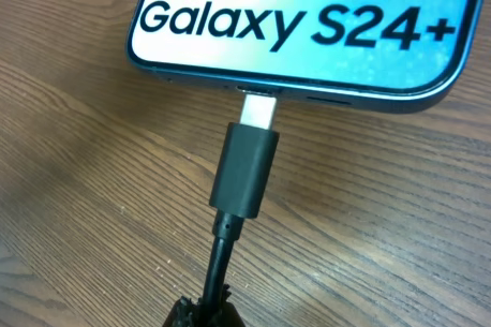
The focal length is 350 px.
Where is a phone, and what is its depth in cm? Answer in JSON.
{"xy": [372, 54], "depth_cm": 6.7}
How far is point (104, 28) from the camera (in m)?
0.387
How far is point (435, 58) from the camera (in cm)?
6.2
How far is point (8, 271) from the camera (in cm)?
32.4
